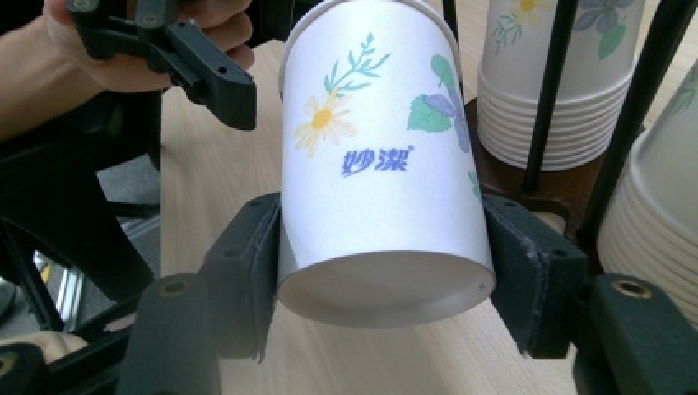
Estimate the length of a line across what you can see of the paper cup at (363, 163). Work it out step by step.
Physical span ≈ 4.4 cm
Opposite edges: (283, 163), (473, 163)
Span in pixels = 473 − 283 = 190 px
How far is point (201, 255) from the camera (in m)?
0.240
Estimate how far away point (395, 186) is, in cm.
7.0
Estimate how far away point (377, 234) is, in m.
0.066
